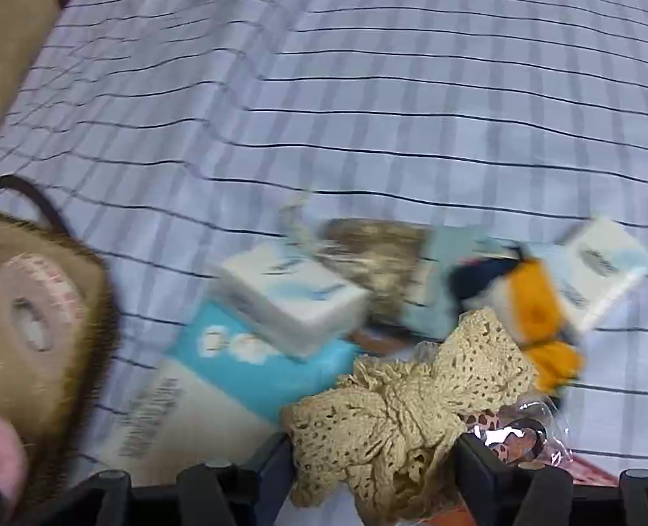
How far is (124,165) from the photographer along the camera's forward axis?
386 millimetres

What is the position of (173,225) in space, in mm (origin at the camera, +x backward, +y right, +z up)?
(-357, -112, 30)

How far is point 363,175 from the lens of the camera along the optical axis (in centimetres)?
35.9

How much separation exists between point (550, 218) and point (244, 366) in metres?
0.22

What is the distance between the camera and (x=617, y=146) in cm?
32.3

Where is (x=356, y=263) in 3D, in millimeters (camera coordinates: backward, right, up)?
(-291, 19, 0)

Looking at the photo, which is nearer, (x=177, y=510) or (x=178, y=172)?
(x=177, y=510)

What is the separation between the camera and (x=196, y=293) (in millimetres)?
353

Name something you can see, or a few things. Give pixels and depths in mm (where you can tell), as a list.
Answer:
- blue-and-white package (226,376): 264 mm
- orange-and-navy plush (535,303): 232 mm
- beige lace cloth (410,416)
- blue checked sheet (430,85): 386 mm

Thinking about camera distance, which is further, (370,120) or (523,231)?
(370,120)

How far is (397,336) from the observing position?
302 millimetres

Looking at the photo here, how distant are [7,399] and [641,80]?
22.91 inches

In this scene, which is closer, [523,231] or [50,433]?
[50,433]

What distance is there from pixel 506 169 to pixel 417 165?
2.56 inches

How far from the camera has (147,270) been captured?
0.35m

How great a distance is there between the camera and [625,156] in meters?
0.32

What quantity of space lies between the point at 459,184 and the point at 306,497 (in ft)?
0.85

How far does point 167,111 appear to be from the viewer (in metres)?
0.40
